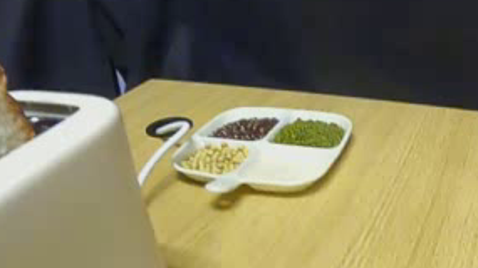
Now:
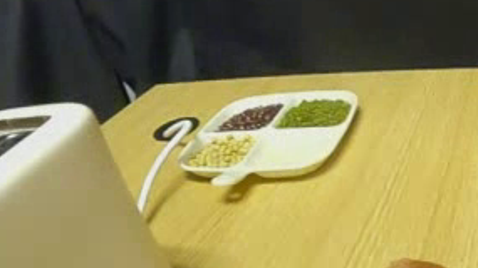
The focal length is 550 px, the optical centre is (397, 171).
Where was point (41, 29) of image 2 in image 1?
[45, 5]
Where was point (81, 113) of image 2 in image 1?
[108, 108]
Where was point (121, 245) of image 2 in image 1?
[128, 241]
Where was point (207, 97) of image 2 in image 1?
[202, 100]
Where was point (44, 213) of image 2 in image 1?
[68, 205]
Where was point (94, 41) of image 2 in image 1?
[95, 25]
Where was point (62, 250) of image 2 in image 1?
[78, 242]
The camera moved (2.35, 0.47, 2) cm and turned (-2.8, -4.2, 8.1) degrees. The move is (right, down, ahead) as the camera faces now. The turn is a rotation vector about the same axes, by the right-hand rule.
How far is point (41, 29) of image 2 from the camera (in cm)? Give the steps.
Match in image 1: (45, 5)
Lens distortion: too large to triangulate
Depth by eye ≈ 80.2 cm
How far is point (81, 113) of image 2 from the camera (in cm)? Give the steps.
Match in image 1: (108, 108)
Lens distortion: too large to triangulate
Depth by eye ≈ 21.4 cm
